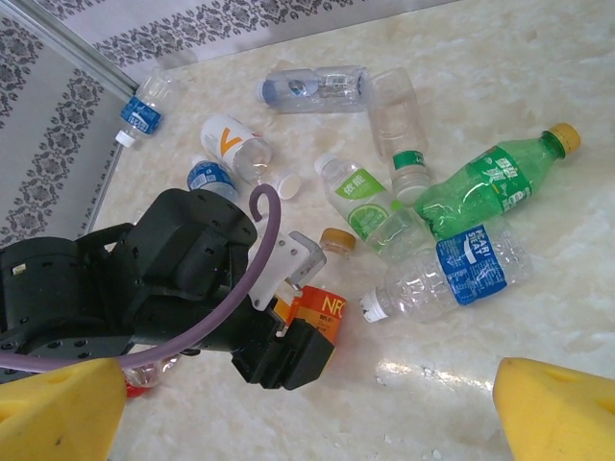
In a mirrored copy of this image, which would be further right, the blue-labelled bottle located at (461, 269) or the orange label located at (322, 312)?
The orange label.

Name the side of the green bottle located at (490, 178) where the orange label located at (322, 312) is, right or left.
Left.

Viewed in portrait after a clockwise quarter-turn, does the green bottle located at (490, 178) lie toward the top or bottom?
Bottom.

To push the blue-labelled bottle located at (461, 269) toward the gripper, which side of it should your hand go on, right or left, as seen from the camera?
Right.

